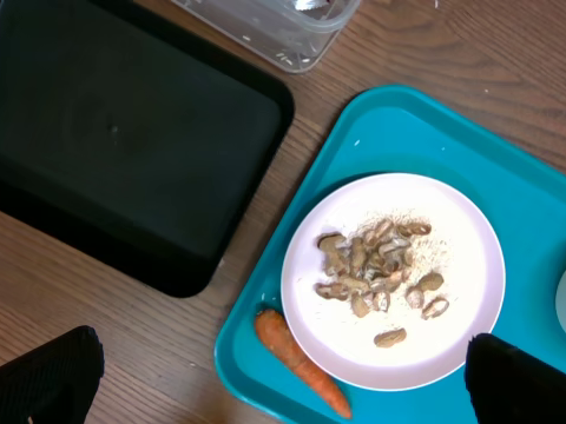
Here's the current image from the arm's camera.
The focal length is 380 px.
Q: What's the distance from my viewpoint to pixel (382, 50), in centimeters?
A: 31.8 cm
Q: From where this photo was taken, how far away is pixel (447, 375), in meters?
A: 0.330 m
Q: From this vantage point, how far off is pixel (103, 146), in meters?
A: 0.324 m
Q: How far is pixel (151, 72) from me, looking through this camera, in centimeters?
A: 31.7 cm
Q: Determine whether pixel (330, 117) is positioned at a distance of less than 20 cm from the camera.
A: no
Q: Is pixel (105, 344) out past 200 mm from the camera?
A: yes
